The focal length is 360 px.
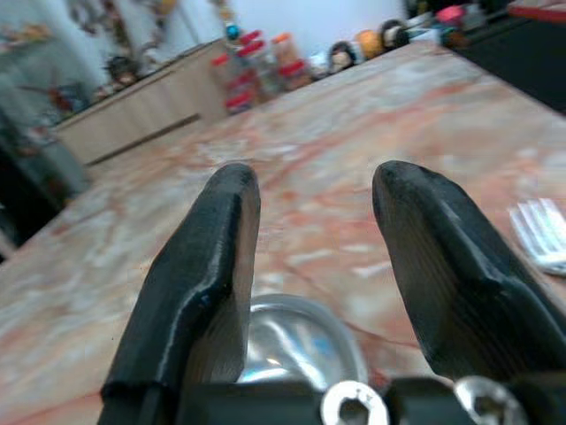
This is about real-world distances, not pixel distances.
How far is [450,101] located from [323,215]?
243mm

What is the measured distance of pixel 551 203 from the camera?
0.757 feet

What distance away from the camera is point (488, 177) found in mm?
290

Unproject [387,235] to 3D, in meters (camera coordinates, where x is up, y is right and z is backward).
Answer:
(-0.007, 0.027, -0.092)

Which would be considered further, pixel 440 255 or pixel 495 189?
pixel 495 189

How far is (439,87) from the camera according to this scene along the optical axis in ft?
1.627

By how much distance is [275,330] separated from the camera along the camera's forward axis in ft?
0.641

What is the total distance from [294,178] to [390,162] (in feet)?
1.151

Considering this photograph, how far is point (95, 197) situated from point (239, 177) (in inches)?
33.71

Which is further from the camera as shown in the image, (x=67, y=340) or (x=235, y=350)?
(x=67, y=340)

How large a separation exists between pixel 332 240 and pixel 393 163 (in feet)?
0.716

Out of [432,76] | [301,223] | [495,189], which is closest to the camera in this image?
[495,189]

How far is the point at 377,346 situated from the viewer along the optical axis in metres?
0.199

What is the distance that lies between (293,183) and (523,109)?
25.3 cm

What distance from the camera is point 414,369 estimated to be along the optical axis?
0.178m

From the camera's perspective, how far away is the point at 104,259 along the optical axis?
488 mm

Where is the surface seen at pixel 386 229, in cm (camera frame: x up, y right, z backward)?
(-0.6, 2.7, -9.2)

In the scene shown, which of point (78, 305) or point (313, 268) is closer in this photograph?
point (313, 268)

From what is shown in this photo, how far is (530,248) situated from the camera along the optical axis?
0.204 metres

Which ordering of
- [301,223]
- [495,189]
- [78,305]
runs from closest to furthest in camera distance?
[495,189], [301,223], [78,305]

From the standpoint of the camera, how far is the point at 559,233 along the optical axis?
20.2 cm

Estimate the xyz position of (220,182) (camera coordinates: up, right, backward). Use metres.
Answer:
(0.006, -0.014, -0.079)

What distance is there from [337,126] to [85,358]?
42.4 centimetres
